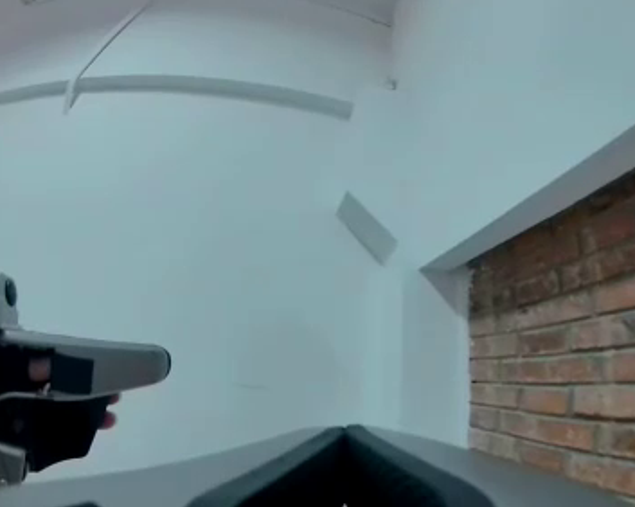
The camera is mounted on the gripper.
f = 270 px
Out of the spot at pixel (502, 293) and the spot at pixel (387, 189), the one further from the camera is the spot at pixel (387, 189).
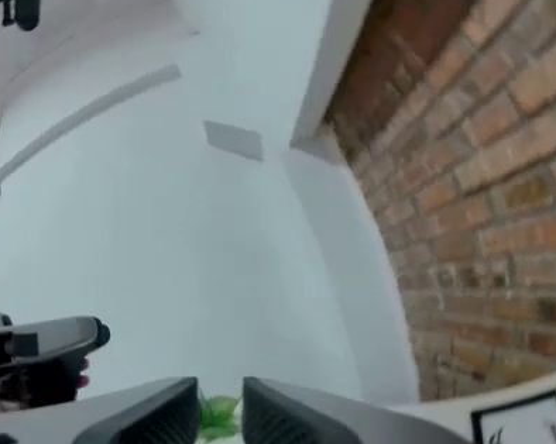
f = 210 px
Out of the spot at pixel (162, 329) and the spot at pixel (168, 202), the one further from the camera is the spot at pixel (168, 202).
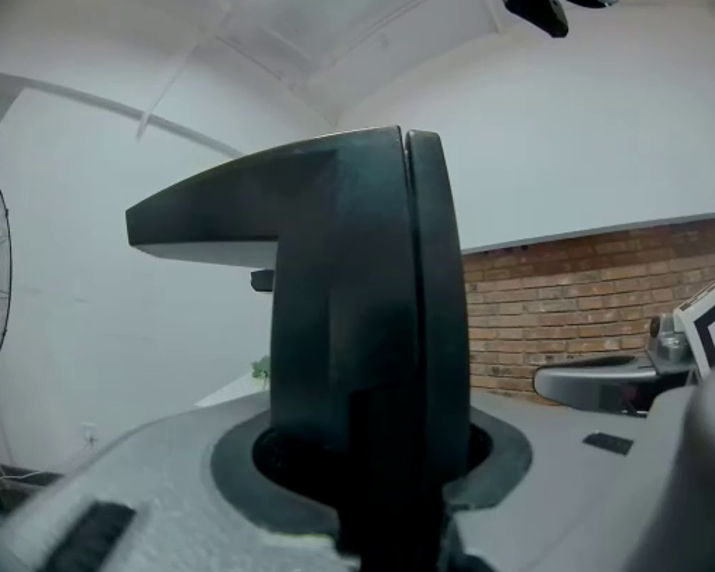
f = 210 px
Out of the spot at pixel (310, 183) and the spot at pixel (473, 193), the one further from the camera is the spot at pixel (473, 193).
